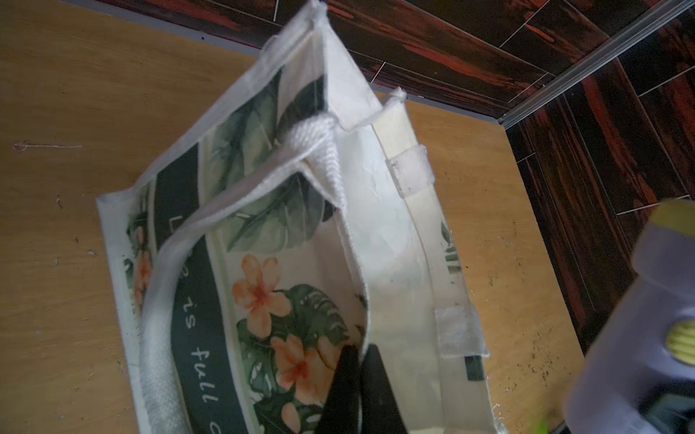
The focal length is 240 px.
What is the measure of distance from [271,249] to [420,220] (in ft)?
0.461

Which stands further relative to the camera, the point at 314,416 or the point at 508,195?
the point at 508,195

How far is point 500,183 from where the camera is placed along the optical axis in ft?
2.215

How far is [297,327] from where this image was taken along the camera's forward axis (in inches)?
4.33

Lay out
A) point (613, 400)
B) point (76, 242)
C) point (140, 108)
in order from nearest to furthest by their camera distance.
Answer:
point (613, 400)
point (76, 242)
point (140, 108)

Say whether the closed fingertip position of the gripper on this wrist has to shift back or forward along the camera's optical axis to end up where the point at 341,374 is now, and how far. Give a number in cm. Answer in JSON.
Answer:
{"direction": "back", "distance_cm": 1.8}

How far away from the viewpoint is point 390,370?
188mm

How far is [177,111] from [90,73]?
93 mm

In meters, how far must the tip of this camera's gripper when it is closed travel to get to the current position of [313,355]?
0.021

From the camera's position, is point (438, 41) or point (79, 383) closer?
point (79, 383)

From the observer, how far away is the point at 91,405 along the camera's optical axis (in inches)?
8.66

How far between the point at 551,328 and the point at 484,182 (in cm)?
36.8

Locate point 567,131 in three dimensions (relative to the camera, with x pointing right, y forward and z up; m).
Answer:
(0.572, 0.654, 0.219)

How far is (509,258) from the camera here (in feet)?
1.946

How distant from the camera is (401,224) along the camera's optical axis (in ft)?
0.709

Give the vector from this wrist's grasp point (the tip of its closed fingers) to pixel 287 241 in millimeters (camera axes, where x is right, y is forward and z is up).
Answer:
(-31, 17, 40)

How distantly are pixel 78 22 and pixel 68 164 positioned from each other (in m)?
0.190

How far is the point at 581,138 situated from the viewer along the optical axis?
62.9 cm

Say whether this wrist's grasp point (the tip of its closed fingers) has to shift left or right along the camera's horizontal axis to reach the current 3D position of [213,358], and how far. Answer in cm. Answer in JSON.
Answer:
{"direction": "left", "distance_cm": 8.3}

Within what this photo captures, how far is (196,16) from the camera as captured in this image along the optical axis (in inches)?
14.88

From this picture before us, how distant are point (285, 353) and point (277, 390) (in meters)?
0.019

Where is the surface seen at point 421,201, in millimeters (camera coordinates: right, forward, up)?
(60, 214, 14)

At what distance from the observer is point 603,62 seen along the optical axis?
0.581 metres

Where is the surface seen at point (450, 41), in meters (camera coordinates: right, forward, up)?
(0.197, 0.498, 0.340)

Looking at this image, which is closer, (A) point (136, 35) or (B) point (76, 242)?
(B) point (76, 242)

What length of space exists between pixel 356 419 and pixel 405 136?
0.169 metres

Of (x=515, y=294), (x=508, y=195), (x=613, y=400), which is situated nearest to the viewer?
(x=613, y=400)
